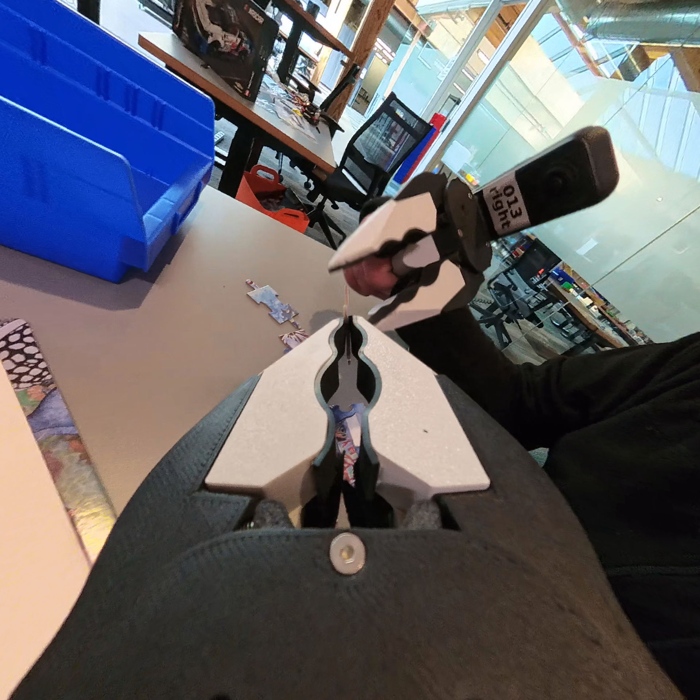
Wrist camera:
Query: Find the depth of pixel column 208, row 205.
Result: Roughly 36.5 centimeters from the viewpoint.
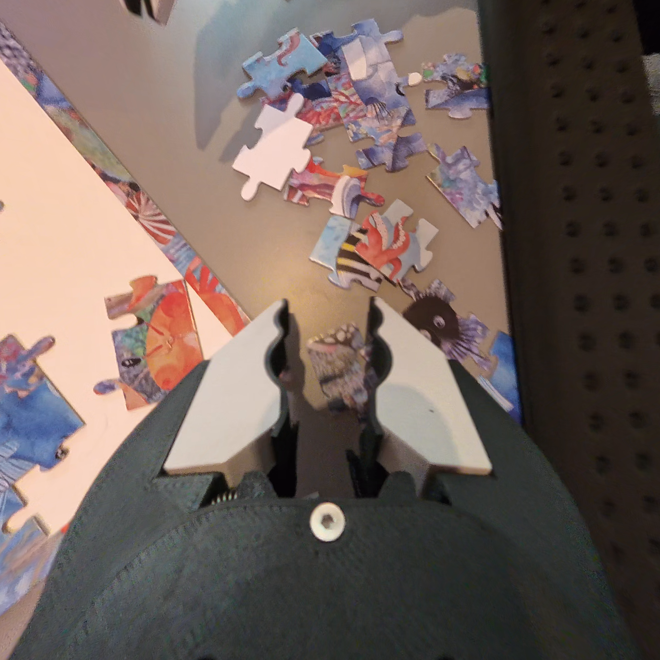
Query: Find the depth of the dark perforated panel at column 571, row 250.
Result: Roughly 15.7 centimeters from the viewpoint.
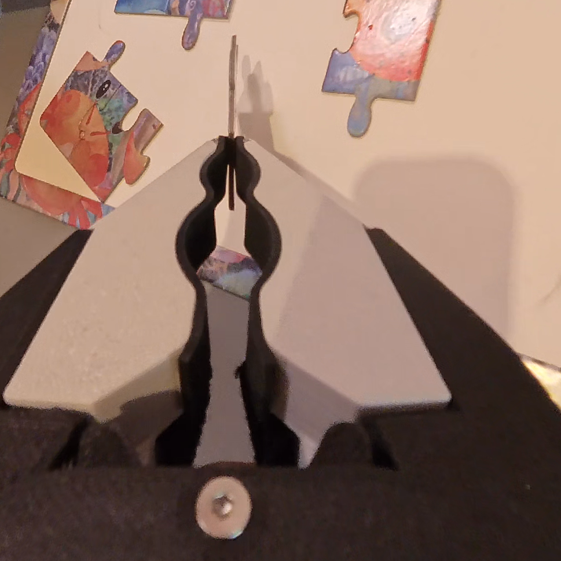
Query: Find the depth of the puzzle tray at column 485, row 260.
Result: Roughly 15.2 centimeters from the viewpoint.
